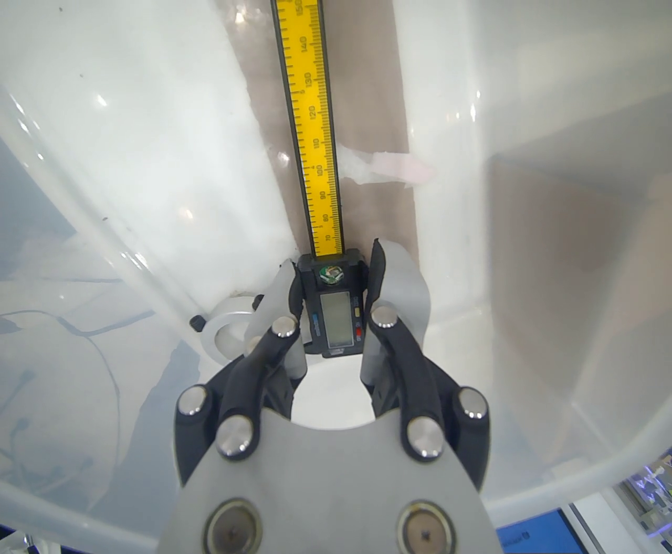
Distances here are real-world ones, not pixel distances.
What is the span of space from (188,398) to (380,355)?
58 mm

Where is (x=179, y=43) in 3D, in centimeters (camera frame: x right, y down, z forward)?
(-5.3, -7.6, 8.0)

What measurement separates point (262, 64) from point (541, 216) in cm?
11.6

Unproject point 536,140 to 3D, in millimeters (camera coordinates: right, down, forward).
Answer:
(90, -56, 107)

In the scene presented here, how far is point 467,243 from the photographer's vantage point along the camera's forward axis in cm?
13.4

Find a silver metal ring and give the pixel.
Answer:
(226, 330)

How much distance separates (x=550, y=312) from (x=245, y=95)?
15.2 centimetres

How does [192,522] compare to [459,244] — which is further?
[459,244]

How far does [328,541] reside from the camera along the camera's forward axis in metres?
0.04

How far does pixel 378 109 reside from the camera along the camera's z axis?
0.10m

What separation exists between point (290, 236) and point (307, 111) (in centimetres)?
5.5

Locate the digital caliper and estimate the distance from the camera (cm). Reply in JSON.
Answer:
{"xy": [316, 157], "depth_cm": 9.1}

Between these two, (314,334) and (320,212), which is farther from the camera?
(314,334)

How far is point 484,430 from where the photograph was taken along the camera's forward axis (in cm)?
6.1

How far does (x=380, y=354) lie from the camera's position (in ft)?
0.27

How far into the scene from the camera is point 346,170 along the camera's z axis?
0.351 feet

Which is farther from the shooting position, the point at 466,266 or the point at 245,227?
the point at 466,266

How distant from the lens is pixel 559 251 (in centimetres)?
8.8

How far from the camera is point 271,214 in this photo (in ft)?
0.38
